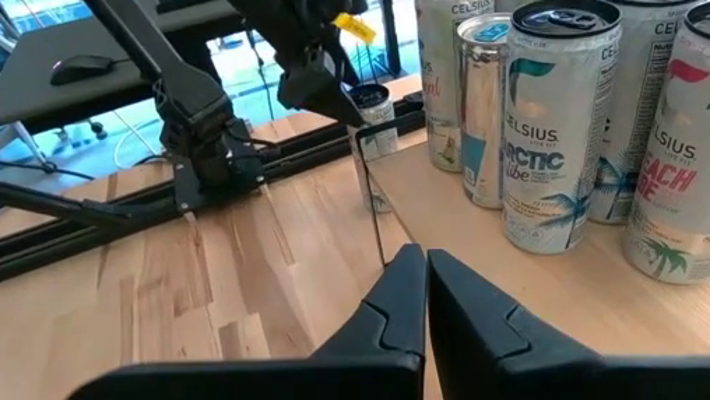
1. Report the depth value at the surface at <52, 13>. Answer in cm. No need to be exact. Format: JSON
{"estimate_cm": 275}
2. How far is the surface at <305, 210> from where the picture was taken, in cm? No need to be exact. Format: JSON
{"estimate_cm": 62}
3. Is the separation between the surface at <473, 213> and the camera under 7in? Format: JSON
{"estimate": false}
